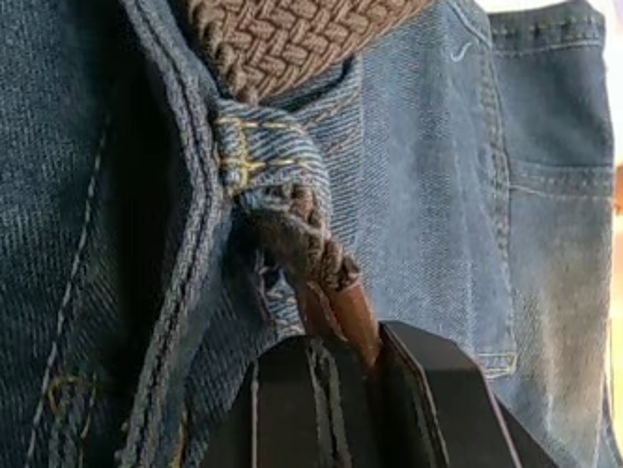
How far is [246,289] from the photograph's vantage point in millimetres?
101

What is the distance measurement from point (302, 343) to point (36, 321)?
0.034 meters

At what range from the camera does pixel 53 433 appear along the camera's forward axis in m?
0.088

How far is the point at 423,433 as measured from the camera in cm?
6.7

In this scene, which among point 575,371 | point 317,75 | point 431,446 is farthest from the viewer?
point 575,371

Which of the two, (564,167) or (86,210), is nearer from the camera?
(86,210)

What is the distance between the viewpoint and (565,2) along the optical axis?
1.051 ft

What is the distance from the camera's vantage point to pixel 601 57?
32.0 cm

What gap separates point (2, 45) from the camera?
9.4cm

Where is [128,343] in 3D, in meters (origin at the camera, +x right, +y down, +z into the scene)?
(-0.025, 0.015, 0.098)

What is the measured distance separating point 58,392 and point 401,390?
43 millimetres

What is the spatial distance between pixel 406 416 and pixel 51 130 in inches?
2.34

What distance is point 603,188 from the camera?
32.0 centimetres

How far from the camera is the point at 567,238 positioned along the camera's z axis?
319 mm

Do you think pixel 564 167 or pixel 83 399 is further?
pixel 564 167

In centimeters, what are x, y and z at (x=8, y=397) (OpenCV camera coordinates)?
(-3.6, 1.9, 8.6)

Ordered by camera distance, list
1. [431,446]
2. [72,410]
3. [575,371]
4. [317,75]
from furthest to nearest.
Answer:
[575,371] → [317,75] → [72,410] → [431,446]

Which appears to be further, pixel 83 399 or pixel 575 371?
pixel 575 371

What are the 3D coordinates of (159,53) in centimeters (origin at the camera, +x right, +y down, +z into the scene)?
(-1.9, -2.2, 9.4)

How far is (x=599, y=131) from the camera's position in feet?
1.047

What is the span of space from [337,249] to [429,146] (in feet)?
0.481

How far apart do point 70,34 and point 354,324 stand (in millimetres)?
55

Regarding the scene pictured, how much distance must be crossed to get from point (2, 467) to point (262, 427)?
0.036m
